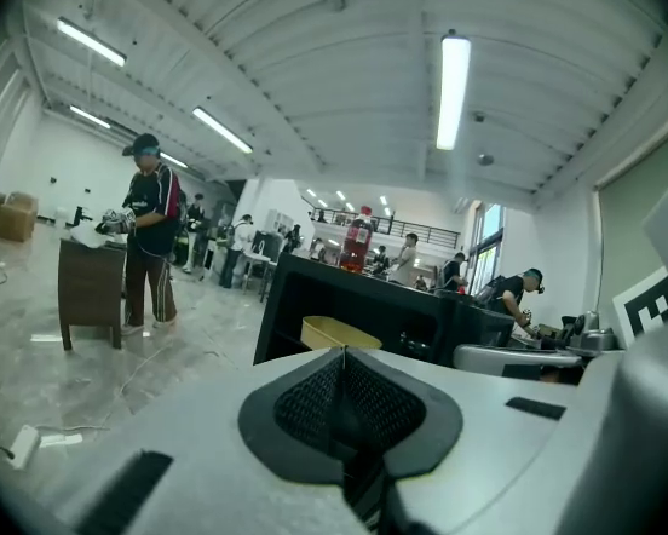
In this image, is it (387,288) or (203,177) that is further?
(203,177)

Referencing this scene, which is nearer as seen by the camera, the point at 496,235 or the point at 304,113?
the point at 304,113

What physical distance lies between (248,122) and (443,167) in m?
3.179

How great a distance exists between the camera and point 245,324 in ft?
7.162

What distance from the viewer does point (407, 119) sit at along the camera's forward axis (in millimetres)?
1649

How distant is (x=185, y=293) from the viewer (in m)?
2.345

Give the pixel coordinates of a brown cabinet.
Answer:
(92, 288)

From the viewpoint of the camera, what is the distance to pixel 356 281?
32.3cm

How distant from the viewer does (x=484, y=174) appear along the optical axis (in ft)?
6.778

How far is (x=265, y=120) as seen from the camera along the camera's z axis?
2.194m

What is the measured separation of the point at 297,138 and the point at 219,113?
1374 millimetres

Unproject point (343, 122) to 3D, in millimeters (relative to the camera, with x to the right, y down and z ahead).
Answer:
(118, -1911, 2006)

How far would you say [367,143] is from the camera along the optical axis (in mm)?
2313

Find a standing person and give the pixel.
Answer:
(149,231)

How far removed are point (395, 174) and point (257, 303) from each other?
3.230 metres

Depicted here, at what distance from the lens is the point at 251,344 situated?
1816mm

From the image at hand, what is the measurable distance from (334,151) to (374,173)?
0.778 meters

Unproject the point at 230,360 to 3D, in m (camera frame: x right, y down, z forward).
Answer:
(-0.926, 0.844, 1.438)
